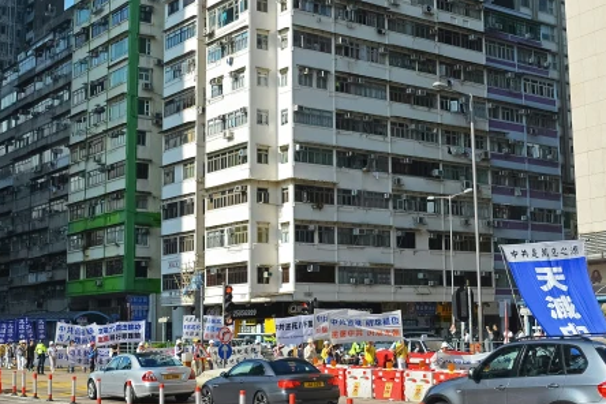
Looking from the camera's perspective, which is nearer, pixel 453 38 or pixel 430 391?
pixel 430 391

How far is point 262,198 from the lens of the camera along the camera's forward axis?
204 feet

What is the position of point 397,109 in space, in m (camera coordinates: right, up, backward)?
(6.46, 6.27, -67.66)

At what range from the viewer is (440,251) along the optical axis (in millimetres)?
68158

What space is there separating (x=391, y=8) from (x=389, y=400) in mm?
45824

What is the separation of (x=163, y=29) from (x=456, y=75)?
21969 millimetres

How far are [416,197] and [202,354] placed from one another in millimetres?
31131

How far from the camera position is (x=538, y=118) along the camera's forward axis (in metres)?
77.8

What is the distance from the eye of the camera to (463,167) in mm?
71347

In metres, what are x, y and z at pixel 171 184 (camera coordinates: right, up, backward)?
(-9.07, 1.18, -68.84)

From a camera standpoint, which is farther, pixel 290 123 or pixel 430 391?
pixel 290 123

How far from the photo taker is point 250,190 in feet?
202

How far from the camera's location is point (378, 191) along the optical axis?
216 feet

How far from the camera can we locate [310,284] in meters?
60.9

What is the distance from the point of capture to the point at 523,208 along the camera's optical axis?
74692 millimetres

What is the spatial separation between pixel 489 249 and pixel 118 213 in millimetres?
26968

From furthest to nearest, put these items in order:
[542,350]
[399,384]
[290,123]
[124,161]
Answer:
[124,161]
[290,123]
[399,384]
[542,350]

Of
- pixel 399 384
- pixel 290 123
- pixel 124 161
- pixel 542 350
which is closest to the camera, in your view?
pixel 542 350

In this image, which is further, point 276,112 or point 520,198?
point 520,198

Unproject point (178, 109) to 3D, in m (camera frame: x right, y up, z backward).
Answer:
(-8.69, 6.42, -69.39)

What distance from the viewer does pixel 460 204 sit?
2766 inches

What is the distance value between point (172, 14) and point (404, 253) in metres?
23.8

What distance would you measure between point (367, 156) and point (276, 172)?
7023mm
